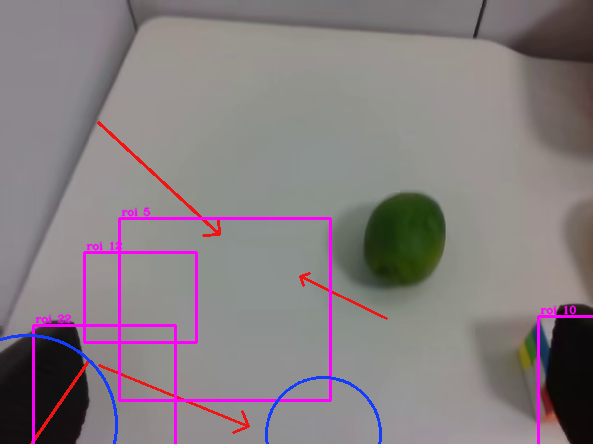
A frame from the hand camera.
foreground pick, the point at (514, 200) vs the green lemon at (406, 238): green lemon at (406, 238)
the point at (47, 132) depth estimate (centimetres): 47.2
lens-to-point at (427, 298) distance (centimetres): 39.3
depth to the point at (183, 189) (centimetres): 47.4
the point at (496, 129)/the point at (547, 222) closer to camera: point at (547, 222)
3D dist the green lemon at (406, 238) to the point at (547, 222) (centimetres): 17.8
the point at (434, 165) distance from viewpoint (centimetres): 49.6
